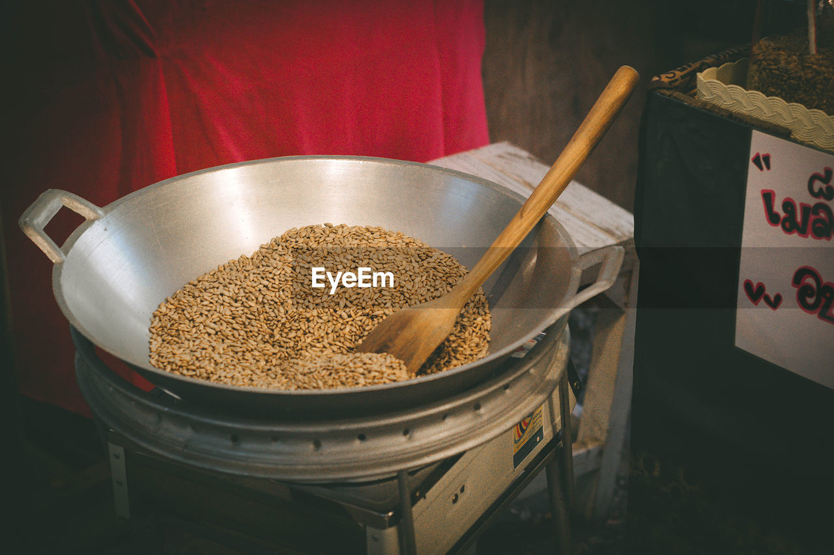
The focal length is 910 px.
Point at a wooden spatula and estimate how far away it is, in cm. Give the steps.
Location: (446, 308)
Edges: (396, 356), (636, 73)
Size in the image = √((636 - 396)² + (356 - 73)²) = 371 px
True size ≈ 43.6 cm
Distance = focal length × true size / size in the image = 910 × 43.6 / 371 = 106.9 cm
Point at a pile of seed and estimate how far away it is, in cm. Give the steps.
Location: (307, 318)
Edges: (150, 333), (480, 293)
Size in the image = √((480 - 150)² + (333 - 293)²) = 332 px
True size ≈ 40.1 cm
Distance = focal length × true size / size in the image = 910 × 40.1 / 332 = 109.9 cm
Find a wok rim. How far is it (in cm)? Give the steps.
Location: (332, 392)
Edges: (53, 287), (578, 279)
Size in the image = √((578 - 53)² + (287 - 279)²) = 525 px
True size ≈ 50.8 cm
Distance = focal length × true size / size in the image = 910 × 50.8 / 525 = 88.1 cm
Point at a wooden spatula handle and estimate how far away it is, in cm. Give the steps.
Location: (554, 177)
Edges: (463, 301), (634, 71)
Size in the image = √((634 - 463)² + (301 - 71)²) = 287 px
True size ≈ 34.2 cm
Distance = focal length × true size / size in the image = 910 × 34.2 / 287 = 108.4 cm
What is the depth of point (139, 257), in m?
1.082
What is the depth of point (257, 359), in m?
1.039
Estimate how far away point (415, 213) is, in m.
1.208
